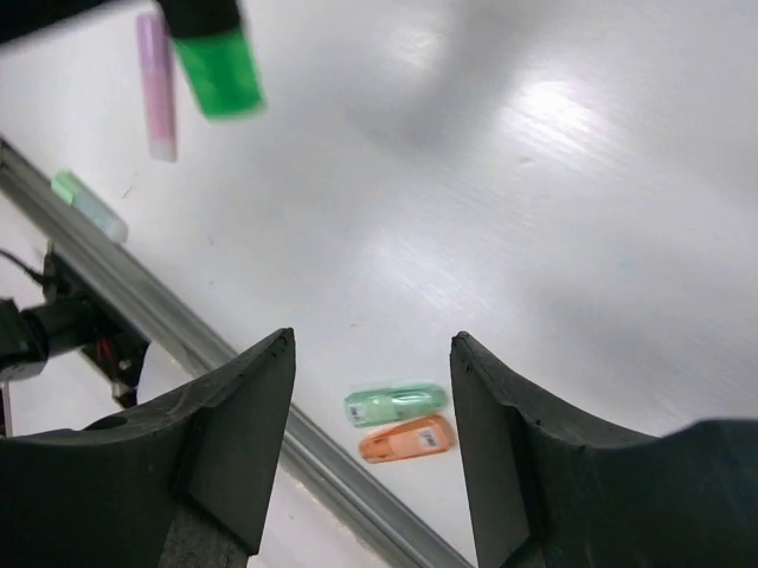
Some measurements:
**Work out how far the orange marker seen at (422, 437) is from the camera's viewpoint.**
0.338 metres.

**Work out how far the purple-capped highlighter seen at (151, 26) is from the camera's viewpoint.**
0.381 metres.

**How much left-right adjustment before the fingers are lined up with the purple-capped highlighter seen at (151, 26)?**
Left by 0.194 metres.

**sideways move needed to align with the orange marker seen at (422, 437)?**
Right by 0.029 metres.

